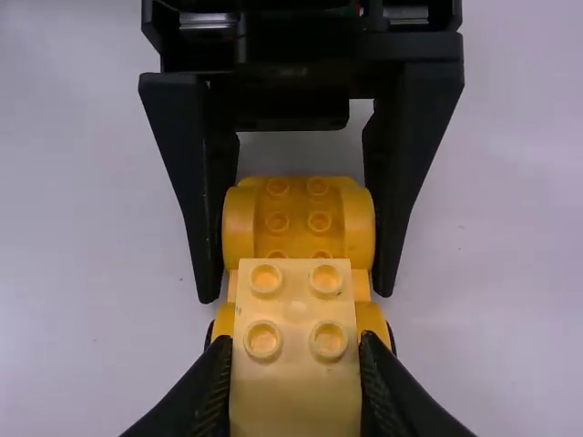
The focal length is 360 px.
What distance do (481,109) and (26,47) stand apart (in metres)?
0.281

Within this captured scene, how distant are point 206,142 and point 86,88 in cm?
14.3

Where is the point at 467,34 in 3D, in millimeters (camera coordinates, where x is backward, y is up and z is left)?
(-239, 127, -118)

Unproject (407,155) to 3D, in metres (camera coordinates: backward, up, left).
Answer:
(-0.112, 0.021, -0.036)

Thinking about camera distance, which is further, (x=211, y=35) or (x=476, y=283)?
(x=476, y=283)

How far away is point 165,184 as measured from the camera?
0.572 ft

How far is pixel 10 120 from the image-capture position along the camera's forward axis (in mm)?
193

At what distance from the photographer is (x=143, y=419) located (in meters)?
0.057

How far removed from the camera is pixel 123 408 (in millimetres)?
126

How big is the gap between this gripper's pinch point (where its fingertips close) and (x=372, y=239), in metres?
0.052

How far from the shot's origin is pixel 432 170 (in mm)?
181

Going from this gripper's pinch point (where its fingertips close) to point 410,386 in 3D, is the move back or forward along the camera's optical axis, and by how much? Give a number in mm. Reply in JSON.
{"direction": "back", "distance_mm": 30}

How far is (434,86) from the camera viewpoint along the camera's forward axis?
4.07 inches

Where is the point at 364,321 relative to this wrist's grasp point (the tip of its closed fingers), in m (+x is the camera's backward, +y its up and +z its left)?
(-0.015, 0.004, -0.021)

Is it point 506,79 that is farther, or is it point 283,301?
point 506,79

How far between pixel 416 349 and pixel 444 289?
0.094ft

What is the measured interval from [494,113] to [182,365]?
0.207 meters

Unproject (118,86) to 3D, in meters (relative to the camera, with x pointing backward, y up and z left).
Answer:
(-0.208, 0.080, 0.102)

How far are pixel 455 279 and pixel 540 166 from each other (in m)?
0.086

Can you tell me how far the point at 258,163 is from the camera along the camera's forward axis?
182mm

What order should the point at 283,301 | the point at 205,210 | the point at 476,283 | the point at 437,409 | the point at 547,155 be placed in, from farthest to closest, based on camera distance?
the point at 547,155
the point at 476,283
the point at 205,210
the point at 283,301
the point at 437,409

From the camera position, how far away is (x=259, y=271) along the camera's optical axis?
0.098 meters

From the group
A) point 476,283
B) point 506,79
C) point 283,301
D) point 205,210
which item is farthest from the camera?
point 506,79

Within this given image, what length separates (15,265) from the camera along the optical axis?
152 mm

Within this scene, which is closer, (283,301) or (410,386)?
(410,386)

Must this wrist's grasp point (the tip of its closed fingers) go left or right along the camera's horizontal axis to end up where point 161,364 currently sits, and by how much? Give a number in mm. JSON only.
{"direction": "left", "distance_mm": 50}

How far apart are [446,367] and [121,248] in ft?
0.468
